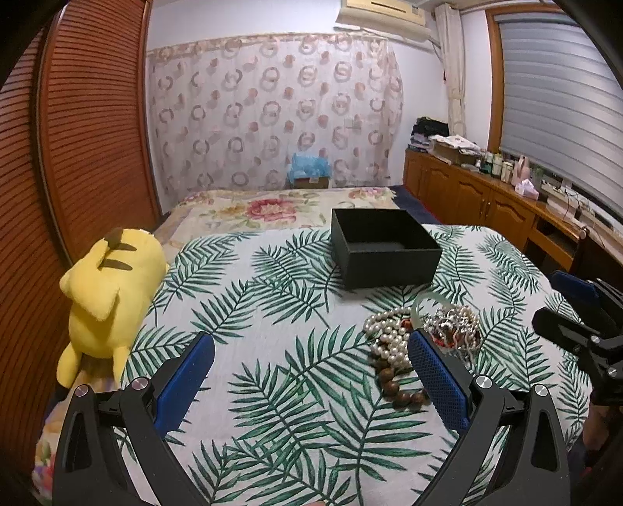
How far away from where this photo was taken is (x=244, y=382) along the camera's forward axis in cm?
19.4

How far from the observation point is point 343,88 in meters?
1.699

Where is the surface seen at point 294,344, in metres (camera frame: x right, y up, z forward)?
(-0.017, -0.080, 0.232)

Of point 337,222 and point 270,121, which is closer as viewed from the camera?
point 337,222

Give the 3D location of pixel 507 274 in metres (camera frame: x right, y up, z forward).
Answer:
(0.349, -0.017, 0.321)

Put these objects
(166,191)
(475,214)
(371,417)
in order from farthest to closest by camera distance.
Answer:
(166,191) → (475,214) → (371,417)

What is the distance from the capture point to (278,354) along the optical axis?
0.222 meters

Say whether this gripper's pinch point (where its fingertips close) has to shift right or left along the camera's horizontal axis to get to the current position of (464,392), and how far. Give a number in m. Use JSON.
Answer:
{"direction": "right", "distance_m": 0.051}

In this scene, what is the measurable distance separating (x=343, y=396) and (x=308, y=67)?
2280 mm

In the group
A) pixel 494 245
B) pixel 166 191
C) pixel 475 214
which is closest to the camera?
pixel 494 245

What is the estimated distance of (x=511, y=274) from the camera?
1.053 feet

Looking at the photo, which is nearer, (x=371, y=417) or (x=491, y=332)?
(x=371, y=417)

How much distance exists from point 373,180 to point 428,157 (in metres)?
0.596

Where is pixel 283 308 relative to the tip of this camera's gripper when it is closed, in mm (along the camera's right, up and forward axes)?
(-32, -15, 142)

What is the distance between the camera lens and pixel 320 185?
195.1 cm

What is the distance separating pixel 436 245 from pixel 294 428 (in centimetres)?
26.9

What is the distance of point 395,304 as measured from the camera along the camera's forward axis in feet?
0.905

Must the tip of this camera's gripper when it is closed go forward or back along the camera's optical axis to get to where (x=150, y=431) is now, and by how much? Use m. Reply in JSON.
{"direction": "back", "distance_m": 0.088}

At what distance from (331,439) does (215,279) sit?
0.249 meters

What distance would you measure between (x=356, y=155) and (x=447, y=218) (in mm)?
1010

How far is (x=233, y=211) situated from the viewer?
1.204 meters

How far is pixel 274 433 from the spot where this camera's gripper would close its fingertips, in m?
0.107

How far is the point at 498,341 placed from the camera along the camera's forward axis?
0.215 m

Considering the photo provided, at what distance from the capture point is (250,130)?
1.802m

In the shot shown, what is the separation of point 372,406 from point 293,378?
0.248ft

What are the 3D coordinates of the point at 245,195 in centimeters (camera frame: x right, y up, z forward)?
(-40.1, 42.2, 138.5)
